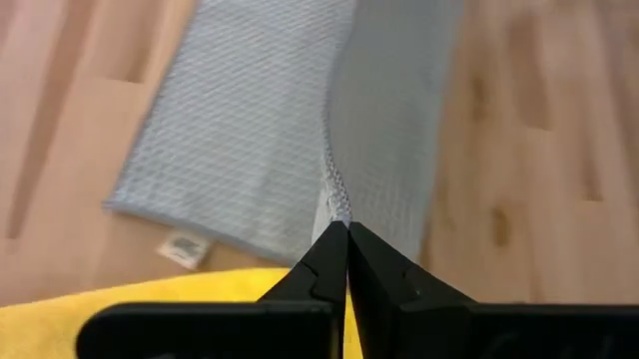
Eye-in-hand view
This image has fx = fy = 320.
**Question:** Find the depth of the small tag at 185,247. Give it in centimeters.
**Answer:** Approx. 19.4 centimeters

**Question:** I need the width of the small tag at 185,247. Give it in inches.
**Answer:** Approx. 0.9 inches

